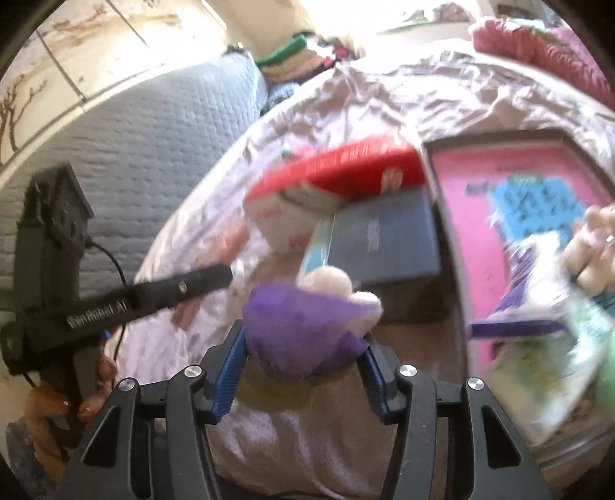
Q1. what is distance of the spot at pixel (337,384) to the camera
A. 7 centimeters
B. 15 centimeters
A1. B

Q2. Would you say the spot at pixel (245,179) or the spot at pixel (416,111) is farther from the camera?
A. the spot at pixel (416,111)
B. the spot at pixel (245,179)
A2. B

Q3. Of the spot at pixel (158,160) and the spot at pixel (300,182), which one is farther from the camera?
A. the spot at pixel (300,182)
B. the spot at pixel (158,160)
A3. B

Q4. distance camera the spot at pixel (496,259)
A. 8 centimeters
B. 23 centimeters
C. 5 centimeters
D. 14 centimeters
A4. D

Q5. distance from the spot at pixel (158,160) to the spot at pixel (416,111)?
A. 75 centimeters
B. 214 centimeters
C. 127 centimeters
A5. A

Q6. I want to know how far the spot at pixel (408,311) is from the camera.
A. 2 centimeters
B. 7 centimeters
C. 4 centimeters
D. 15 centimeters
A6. D

